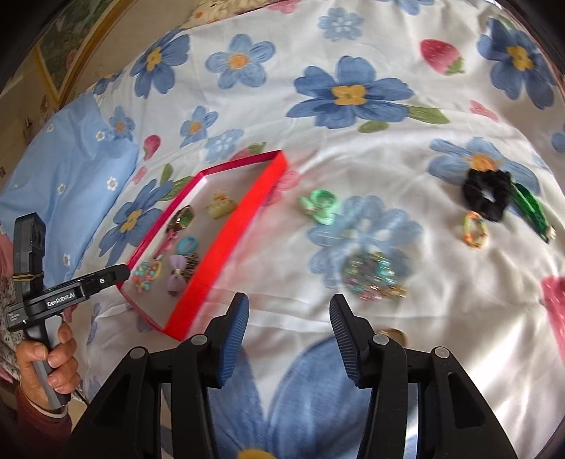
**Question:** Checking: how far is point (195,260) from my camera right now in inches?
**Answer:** Around 10 inches.

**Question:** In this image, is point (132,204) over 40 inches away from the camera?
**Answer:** No.

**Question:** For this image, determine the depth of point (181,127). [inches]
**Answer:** Around 22 inches.

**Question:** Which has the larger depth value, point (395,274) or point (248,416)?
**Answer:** Point (395,274).

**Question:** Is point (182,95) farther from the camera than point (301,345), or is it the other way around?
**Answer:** Point (182,95).

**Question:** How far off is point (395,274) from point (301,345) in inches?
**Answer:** Around 4 inches.

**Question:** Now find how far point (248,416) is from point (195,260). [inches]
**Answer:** Around 8 inches.

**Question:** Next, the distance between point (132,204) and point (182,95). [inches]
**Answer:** Around 14 inches.

